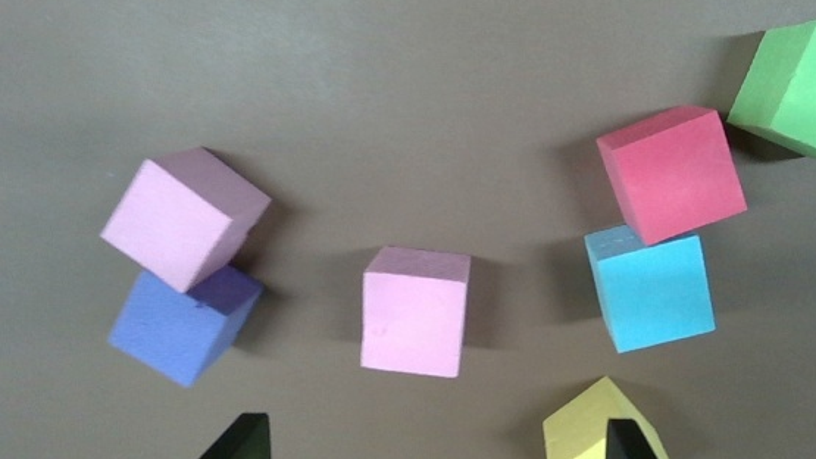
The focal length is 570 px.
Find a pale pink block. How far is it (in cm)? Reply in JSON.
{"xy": [413, 287], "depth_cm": 33.9}
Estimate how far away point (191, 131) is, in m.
0.38
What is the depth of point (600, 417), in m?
0.38
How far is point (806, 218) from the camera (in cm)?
37.7
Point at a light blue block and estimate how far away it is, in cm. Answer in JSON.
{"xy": [652, 287], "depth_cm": 33.3}
